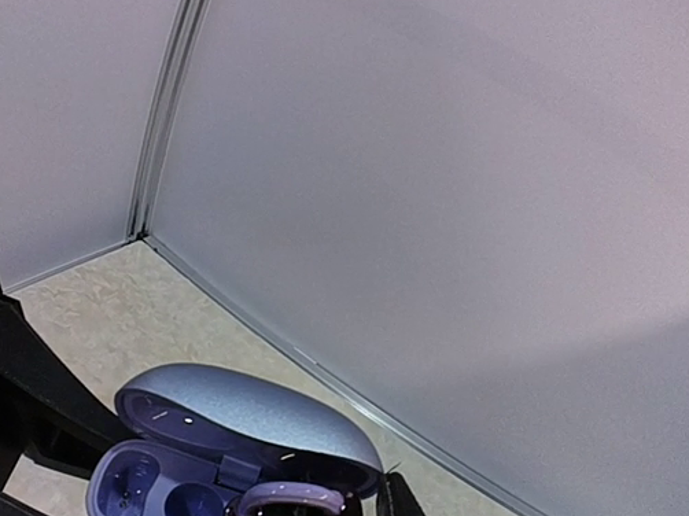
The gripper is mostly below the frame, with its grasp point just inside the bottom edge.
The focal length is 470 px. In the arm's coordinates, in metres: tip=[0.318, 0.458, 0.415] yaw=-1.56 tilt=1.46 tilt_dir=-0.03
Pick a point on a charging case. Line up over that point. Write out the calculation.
Charging case: pixel (220, 431)
Spot straight below the gripper: (342, 493)
Gap right in the image ≈ -0.029 m
Gap up in the image ≈ 0.005 m
Image right, in the arm's axes = (cos(yaw), sin(yaw)) = (cos(-1.56), sin(-1.56)) = (0.011, -1.000)
Image up, in the arm's axes = (-sin(yaw), cos(yaw)) = (1.000, 0.011)
Move = gap right * image right + gap up * image up = -0.029 * (0.011, -1.000) + 0.005 * (1.000, 0.011) = (0.005, 0.029) m
Goal = tip + move = (0.318, 0.458) + (0.005, 0.029) = (0.323, 0.487) m
Distance to move = sqrt(0.005^2 + 0.029^2) = 0.029 m
Lined up before the move (within 0.02 m)? 0.029 >= 0.02, so no
